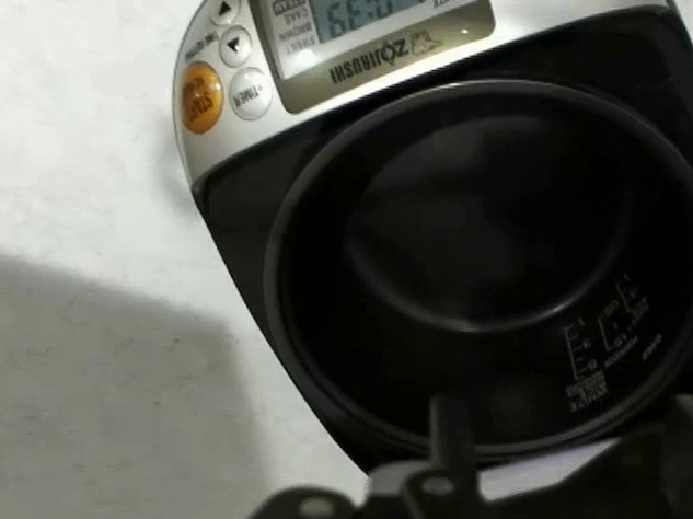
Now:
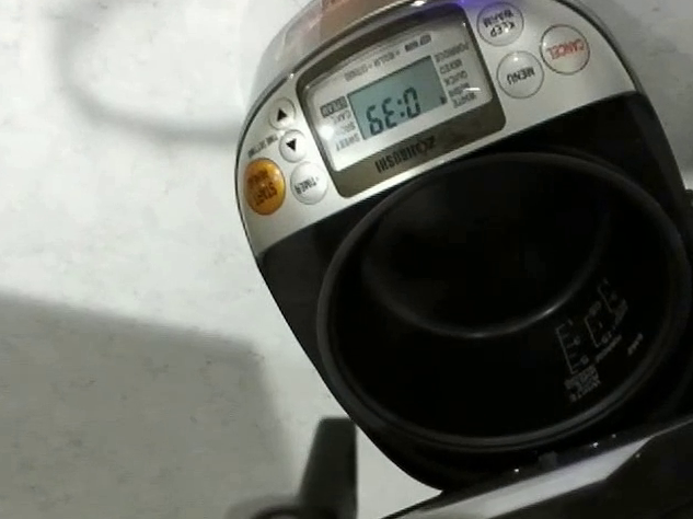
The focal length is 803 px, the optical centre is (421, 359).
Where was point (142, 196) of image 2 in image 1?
[109, 140]
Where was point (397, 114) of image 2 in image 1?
[365, 14]
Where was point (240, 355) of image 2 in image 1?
[211, 334]
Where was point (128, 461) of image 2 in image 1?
[86, 445]
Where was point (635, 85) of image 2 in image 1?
[668, 3]
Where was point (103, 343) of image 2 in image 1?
[62, 307]
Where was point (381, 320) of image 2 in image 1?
[357, 297]
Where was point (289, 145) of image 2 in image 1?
[230, 45]
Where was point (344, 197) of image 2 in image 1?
[291, 113]
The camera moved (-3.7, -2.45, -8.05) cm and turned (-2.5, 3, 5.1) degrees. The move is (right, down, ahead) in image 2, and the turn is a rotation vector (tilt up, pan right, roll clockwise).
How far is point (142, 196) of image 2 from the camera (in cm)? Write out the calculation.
Same point in image 1: (109, 140)
Lens distortion: small
Without the rotation = (109, 140) rotated by (2.5, -3, -5.1) degrees = (35, 128)
Parallax in x = 35 - 142 = -107 px
Pixels from centre = 35 - 421 = -386 px
Depth = (focal length * move right - pixels from centre * move ahead) / parallax = (803 * (-3.7) - (-386) * (-8.05)) / (-107) = (-2971.1 - 3107.3) / (-107) = -6078.4 / (-107) = 56.8 cm
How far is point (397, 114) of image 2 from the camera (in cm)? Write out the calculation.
Same point in image 1: (365, 14)
Lens distortion: small
Without the rotation = (365, 14) rotated by (2.5, -3, -5.1) degrees = (288, -22)
Parallax in y = -22 - 114 = -136 px
Pixels from centre = -22 - 359 = -381 px
Depth = (focal length * move down - pixels from centre * move ahead) / parallax = (803 * (-2.45) - (-381) * (-8.05)) / (-136) = (-1967.35 - 3067.05) / (-136) = -5034.4 / (-136) = 37.0 cm
